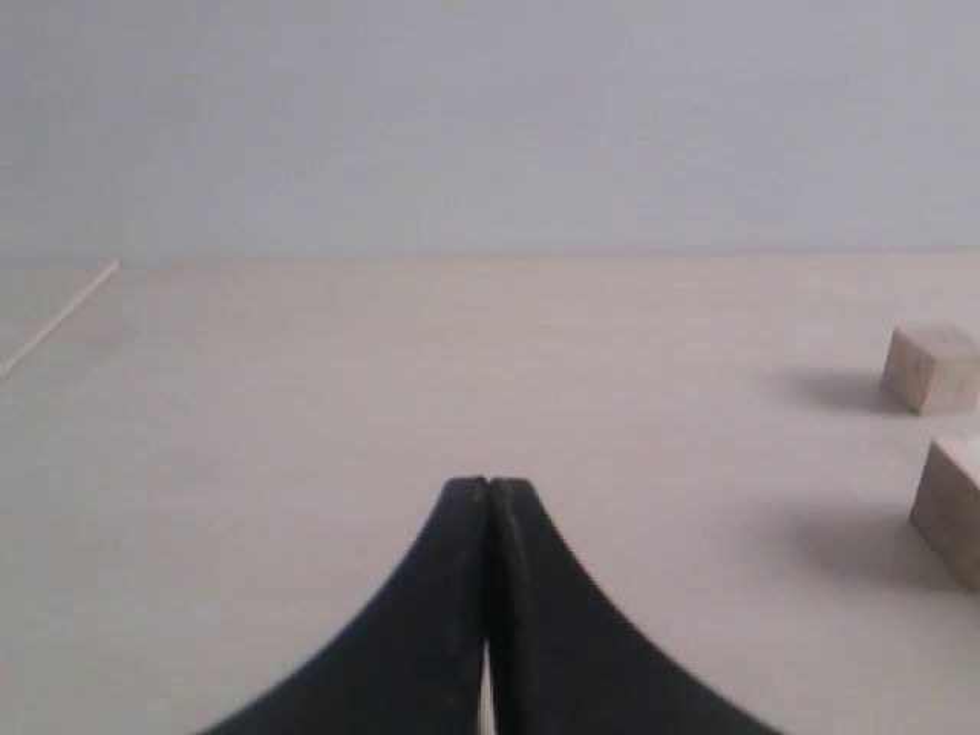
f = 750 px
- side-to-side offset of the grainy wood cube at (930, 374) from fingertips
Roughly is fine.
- Right by 264 mm.
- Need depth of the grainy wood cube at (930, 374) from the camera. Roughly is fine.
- 457 mm.
